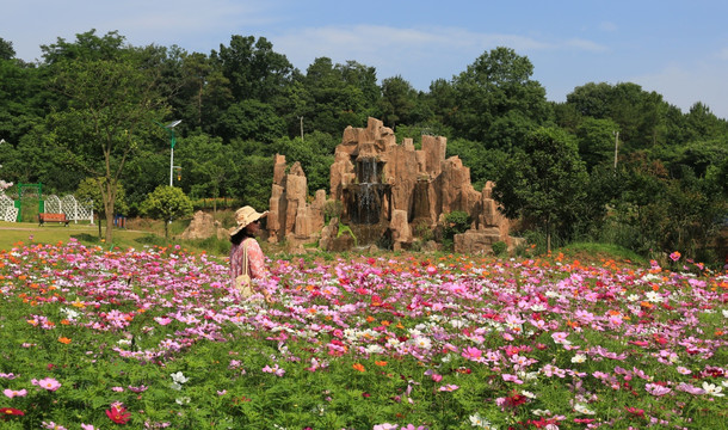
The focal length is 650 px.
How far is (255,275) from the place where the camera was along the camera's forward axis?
716 centimetres

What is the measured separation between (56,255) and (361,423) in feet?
26.0

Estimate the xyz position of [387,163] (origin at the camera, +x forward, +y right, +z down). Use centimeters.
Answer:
(3312, 119, -266)

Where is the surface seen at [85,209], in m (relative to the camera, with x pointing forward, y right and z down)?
(39.47, -16.99, -0.33)

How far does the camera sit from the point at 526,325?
592cm

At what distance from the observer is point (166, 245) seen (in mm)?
22234

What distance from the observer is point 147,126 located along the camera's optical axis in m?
27.3

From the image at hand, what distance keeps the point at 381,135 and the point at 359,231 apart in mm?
7784

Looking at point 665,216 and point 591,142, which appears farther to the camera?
point 591,142

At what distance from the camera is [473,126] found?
190 ft

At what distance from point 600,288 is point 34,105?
6356 cm

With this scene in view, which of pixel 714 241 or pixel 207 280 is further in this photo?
pixel 714 241

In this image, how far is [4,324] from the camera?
5.40 meters

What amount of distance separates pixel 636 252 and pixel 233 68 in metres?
61.1

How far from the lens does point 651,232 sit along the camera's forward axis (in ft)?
67.2

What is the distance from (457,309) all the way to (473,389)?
194 cm

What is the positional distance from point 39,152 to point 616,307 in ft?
168

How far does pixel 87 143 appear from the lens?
2595cm

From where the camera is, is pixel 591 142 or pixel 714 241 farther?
pixel 591 142

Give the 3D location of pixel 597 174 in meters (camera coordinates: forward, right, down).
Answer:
(25.55, 9.21, -1.58)

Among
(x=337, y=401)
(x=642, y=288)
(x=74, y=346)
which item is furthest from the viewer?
(x=642, y=288)

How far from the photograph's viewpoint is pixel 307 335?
17.1 feet

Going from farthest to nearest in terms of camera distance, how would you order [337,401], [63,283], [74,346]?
[63,283], [74,346], [337,401]
